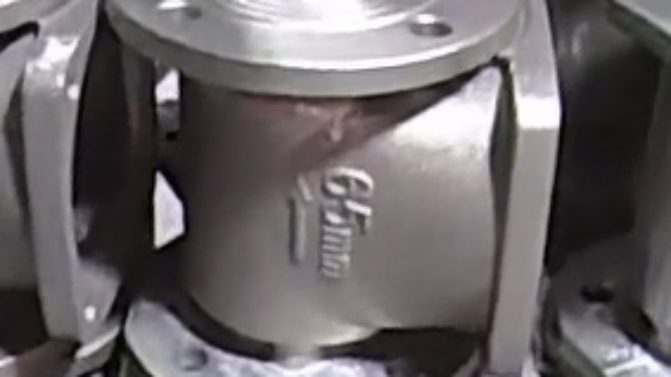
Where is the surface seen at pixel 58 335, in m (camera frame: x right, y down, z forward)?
(-0.126, 0.067, 0.618)

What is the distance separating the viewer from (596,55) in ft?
2.521

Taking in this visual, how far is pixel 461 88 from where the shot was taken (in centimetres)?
55.7

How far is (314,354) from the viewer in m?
0.638

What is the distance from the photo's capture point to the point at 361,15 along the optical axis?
0.550m

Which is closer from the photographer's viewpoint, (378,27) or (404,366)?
(378,27)

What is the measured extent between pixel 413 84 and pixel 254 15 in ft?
0.232

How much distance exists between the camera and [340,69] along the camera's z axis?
51.2 cm

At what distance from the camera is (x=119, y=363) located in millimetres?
687

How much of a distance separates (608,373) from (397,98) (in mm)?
192

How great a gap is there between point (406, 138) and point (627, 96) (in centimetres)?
25.1

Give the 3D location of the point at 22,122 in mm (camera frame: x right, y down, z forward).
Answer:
(-128, -27, 556)

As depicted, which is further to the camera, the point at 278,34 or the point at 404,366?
the point at 404,366

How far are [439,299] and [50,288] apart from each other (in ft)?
0.559

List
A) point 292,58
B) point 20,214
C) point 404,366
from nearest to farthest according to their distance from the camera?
point 292,58, point 20,214, point 404,366

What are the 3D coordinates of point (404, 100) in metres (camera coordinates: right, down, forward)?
(0.028, -0.036, 0.554)

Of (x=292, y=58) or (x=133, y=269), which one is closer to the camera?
(x=292, y=58)

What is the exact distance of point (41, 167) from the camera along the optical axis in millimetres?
565

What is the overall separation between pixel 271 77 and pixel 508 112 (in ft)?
0.320

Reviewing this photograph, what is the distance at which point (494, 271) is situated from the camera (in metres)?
0.580

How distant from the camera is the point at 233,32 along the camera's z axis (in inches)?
21.10

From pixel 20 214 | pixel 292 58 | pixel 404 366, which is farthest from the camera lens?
pixel 404 366

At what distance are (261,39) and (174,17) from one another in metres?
0.038
